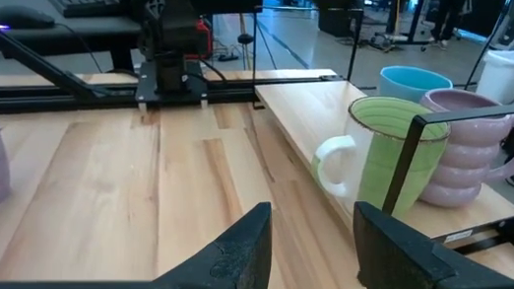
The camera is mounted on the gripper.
Does the green mug seen at (368,147) miss out on being the less distant of it and the blue mug seen at (417,78) from the lens? -> no
After rotating this photo by 360 degrees, is the green mug seen at (368,147) to the right or left of the lilac mug seen at (478,135)? -> left
If the green mug seen at (368,147) gets picked up only if it is not closer to the camera than the blue mug seen at (417,78), does the green mug seen at (368,147) get picked up? -> no
With the picture turned half a revolution, where would the green mug seen at (368,147) lie relative to the gripper, right or left? -> left
If you read the image row by row starting at the top edge, which of the green mug seen at (368,147) or the blue mug seen at (417,78) comes up first? -> the blue mug
